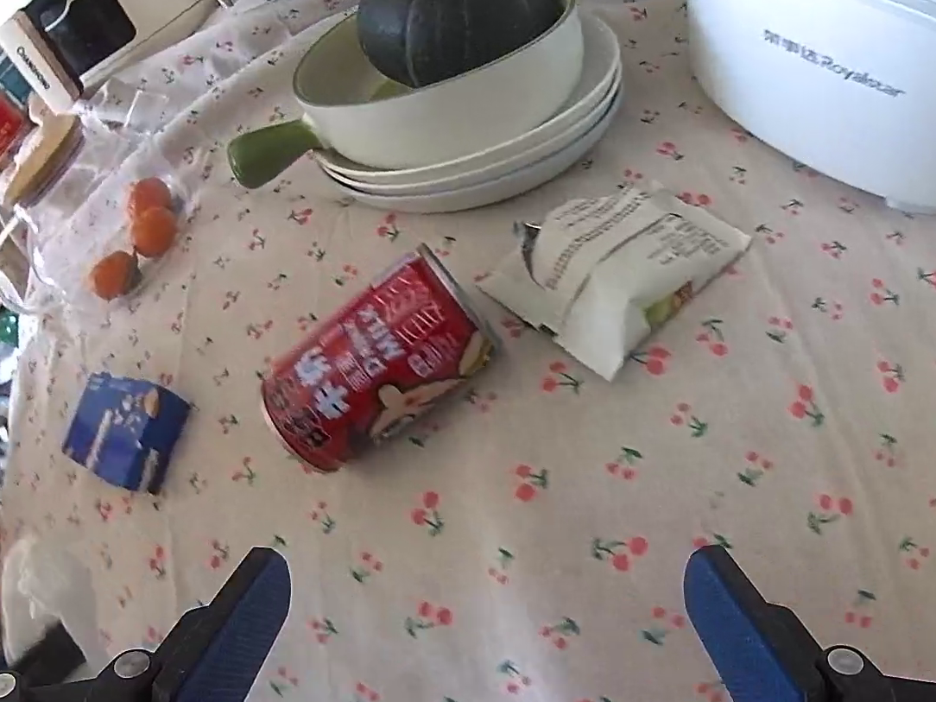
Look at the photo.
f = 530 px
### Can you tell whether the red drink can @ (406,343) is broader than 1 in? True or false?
True.

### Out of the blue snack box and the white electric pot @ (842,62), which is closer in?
The white electric pot.

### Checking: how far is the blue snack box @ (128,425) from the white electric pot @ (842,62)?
14.8 in.

